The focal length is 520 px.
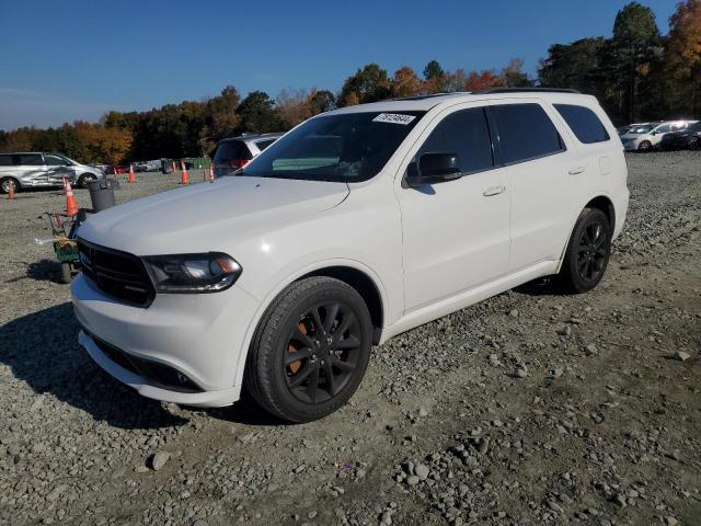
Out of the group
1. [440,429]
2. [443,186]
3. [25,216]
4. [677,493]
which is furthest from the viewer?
[25,216]

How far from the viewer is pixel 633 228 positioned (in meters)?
7.71

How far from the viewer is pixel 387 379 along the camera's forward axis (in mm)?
3482

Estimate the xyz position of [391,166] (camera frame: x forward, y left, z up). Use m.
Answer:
(3.27, -0.26, 0.60)

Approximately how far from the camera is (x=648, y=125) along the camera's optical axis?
2805cm

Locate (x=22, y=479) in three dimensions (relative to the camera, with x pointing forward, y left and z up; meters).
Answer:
(2.62, 1.63, -1.08)

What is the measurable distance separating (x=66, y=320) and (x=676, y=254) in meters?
6.61

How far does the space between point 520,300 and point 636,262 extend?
6.79ft

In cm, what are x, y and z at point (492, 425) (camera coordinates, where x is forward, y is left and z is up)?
(290, -78, -90)

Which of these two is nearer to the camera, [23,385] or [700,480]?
[700,480]

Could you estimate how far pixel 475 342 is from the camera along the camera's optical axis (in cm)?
397

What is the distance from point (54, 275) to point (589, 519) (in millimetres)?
6368

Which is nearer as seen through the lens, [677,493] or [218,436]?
[677,493]

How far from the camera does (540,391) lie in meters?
3.24

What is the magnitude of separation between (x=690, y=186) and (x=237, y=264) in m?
12.9

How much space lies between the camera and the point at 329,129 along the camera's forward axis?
4.09 metres

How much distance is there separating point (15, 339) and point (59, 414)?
1.58 metres

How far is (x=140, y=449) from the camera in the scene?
2.83m

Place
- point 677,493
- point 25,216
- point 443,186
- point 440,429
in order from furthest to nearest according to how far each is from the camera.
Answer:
point 25,216 → point 443,186 → point 440,429 → point 677,493

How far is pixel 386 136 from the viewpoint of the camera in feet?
11.7

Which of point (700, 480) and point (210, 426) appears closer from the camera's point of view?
point (700, 480)

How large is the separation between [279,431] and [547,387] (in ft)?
5.50

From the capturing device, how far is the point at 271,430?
9.68ft
